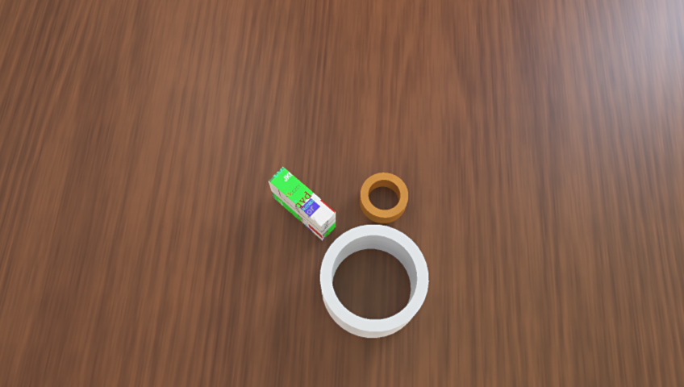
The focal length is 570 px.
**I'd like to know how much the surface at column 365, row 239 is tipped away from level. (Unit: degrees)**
89°

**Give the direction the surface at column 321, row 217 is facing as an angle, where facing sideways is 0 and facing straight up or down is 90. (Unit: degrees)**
89°

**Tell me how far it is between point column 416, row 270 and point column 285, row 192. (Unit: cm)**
14 cm

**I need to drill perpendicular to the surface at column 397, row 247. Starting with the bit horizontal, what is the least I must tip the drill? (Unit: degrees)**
1°

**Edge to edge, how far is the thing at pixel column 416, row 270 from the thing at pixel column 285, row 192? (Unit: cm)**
2 cm

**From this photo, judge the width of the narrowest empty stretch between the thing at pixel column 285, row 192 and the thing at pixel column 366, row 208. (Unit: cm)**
3 cm

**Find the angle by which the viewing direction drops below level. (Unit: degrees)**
70°

